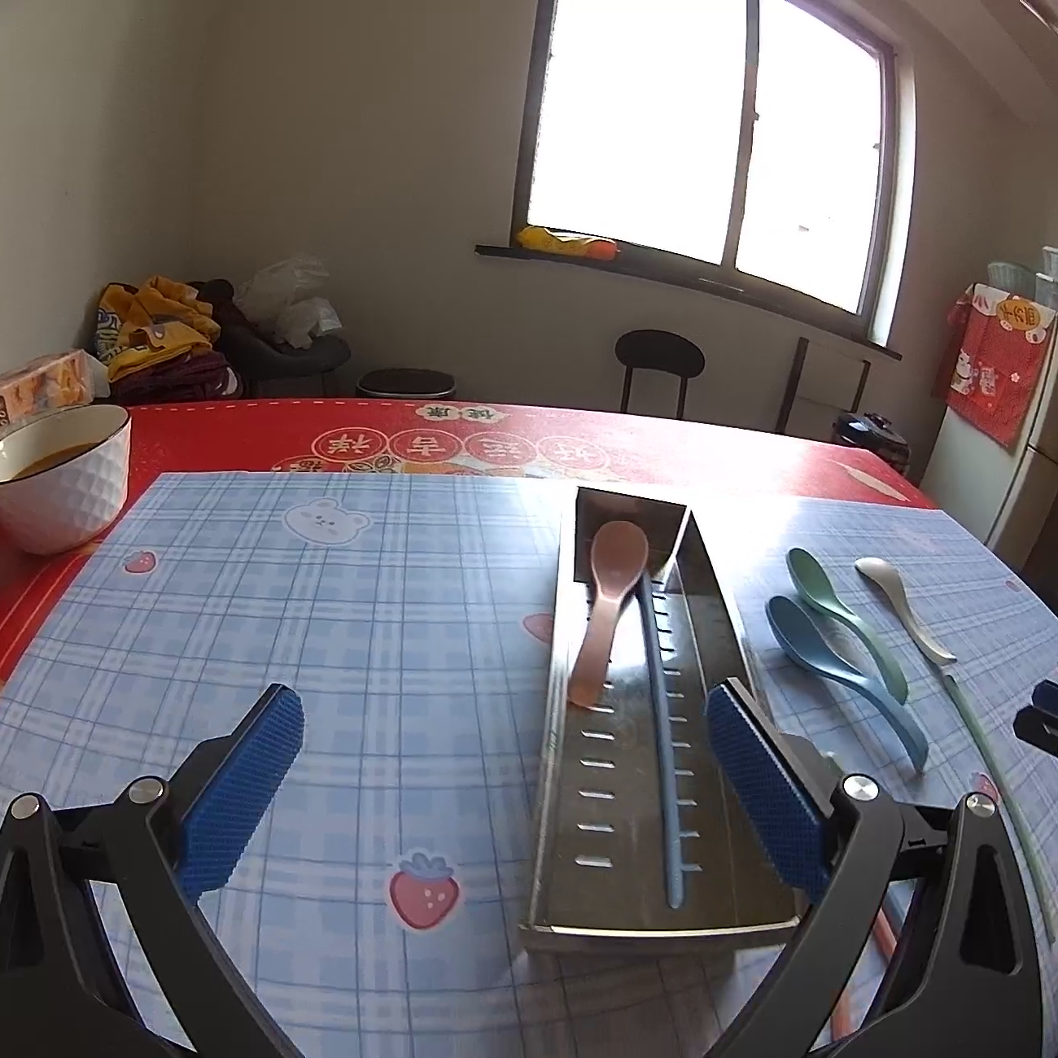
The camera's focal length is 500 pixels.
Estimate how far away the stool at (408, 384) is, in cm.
117.3
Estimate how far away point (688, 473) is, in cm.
48.7
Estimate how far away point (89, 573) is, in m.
0.256
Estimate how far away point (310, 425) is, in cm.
49.4
